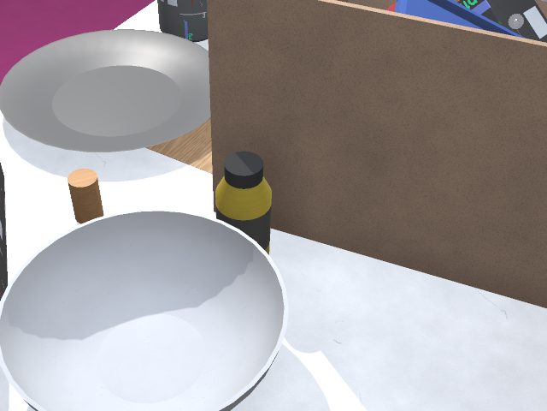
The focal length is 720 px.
the bolt near x=515, y=21 depth: 663 mm
the spot at x=403, y=12 depth: 572 mm
the bottle near x=245, y=197 depth: 548 mm
